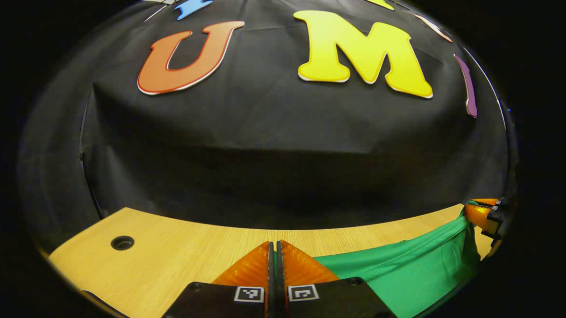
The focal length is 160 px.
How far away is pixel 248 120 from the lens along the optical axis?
243 millimetres

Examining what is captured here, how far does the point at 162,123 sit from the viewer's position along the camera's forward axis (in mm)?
241

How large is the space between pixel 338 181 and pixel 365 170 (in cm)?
5.7

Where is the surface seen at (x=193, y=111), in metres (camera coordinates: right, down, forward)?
(-0.164, -0.100, 0.236)

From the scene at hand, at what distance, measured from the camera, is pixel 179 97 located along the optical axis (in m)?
0.23

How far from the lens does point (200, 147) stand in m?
0.25

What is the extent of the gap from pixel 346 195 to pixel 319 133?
0.14m

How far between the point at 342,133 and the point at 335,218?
19.7 centimetres

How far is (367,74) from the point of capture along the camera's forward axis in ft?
0.78

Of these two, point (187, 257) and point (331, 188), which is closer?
point (187, 257)

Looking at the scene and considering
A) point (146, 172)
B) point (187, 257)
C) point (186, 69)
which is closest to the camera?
point (187, 257)

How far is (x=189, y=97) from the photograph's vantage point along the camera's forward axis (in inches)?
9.04

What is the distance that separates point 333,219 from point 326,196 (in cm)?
6.9

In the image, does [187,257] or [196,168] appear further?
[196,168]

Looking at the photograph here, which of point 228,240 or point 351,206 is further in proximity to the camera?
point 351,206

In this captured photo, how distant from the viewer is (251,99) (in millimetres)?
242

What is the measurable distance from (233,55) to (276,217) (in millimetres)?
382

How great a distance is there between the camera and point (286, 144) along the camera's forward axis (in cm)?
25.2

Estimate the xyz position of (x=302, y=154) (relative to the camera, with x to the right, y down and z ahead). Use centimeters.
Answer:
(3.3, -0.8, 25.2)

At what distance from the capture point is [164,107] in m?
0.23

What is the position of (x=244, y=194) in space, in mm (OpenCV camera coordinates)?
(-72, 77, 277)

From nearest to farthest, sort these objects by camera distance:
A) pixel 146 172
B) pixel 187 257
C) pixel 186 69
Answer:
pixel 187 257, pixel 186 69, pixel 146 172

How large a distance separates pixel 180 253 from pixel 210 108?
294 mm
